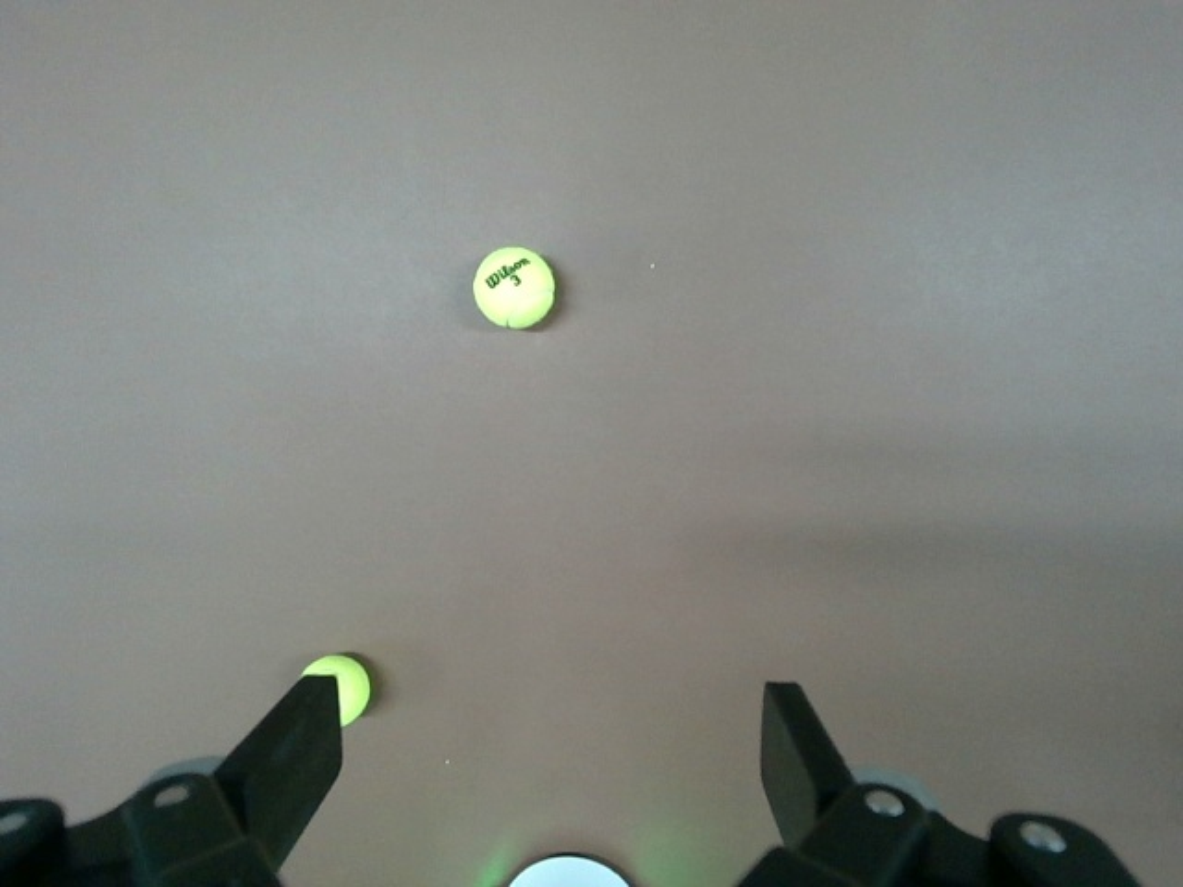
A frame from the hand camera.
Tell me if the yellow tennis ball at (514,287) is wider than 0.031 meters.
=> yes
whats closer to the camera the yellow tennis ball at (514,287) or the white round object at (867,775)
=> the yellow tennis ball
